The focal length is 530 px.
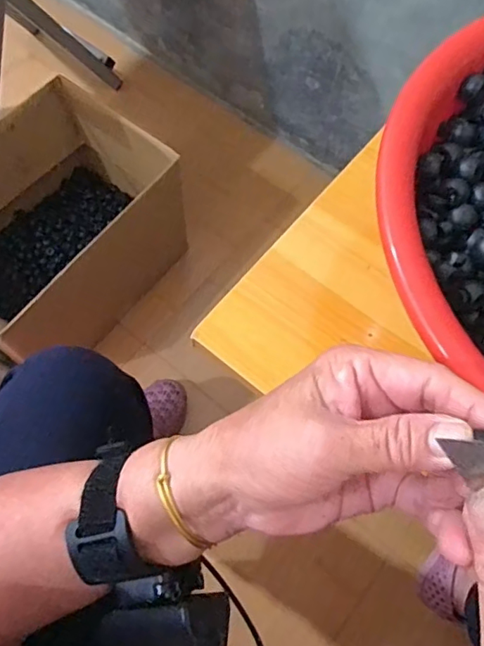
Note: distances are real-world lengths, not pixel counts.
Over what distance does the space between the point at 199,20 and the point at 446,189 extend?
911 mm

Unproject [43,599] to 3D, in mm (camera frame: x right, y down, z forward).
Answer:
(-100, 138, 263)

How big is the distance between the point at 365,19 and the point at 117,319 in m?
0.60

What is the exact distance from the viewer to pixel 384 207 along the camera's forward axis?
28.8cm

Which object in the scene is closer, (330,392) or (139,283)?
(330,392)

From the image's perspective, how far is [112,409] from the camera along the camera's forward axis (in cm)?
43.6

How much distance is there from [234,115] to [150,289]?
0.47 m

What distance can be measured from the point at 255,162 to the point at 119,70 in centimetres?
41.4

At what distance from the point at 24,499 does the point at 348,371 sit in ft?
0.56

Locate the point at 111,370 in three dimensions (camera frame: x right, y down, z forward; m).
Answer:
(-0.109, 0.039, 0.437)

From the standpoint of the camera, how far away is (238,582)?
0.78m

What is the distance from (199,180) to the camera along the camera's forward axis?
1089 mm

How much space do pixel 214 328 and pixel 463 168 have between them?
0.19m

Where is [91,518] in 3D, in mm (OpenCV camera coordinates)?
(-71, 91, 247)

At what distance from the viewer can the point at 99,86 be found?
3.743ft

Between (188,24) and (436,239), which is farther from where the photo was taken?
(188,24)

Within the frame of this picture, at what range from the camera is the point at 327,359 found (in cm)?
22.6

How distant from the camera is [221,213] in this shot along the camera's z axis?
3.437ft

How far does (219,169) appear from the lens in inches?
42.95

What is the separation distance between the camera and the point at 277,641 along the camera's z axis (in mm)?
762

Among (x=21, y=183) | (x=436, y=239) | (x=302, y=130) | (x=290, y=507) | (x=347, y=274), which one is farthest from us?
(x=302, y=130)

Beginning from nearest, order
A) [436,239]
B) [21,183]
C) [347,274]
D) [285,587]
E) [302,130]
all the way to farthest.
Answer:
[436,239]
[347,274]
[285,587]
[21,183]
[302,130]
